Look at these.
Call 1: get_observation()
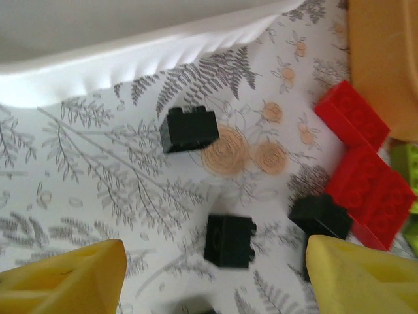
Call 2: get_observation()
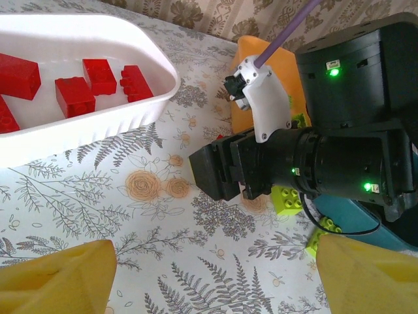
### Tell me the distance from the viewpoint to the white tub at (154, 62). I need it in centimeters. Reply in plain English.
In camera coordinates, the white tub at (154, 62) has a depth of 35.5cm.

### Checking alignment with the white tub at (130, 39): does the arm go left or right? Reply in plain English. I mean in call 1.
Compared with the jaws, the white tub at (130, 39) is off to the left.

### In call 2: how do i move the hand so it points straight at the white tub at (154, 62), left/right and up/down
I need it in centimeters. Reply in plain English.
Depth aside, aligning with the white tub at (154, 62) needs a move of 8.2cm left and 3.6cm up.

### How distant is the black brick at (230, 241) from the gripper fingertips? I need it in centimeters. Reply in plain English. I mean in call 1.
The gap from the gripper tips to the black brick at (230, 241) is around 5.9cm.

